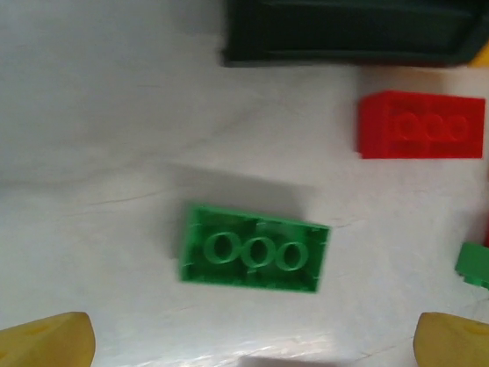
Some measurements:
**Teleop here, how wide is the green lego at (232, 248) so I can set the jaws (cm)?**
3.2 cm

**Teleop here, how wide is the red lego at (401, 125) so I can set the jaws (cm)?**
3.1 cm

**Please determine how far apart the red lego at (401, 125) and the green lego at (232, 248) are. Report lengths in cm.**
10.1 cm

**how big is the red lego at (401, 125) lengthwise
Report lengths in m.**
0.066 m

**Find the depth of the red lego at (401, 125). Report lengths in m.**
0.166 m

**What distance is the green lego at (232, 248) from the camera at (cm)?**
14.5 cm

